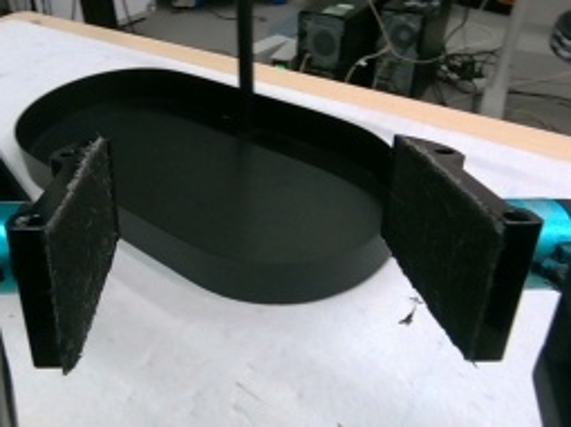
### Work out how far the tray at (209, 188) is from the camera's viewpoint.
325 mm

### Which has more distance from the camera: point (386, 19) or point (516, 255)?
Point (386, 19)

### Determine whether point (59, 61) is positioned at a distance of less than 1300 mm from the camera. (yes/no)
Yes

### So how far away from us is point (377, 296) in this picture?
259 mm

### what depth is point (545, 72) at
2004 mm

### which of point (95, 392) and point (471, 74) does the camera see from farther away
Point (471, 74)

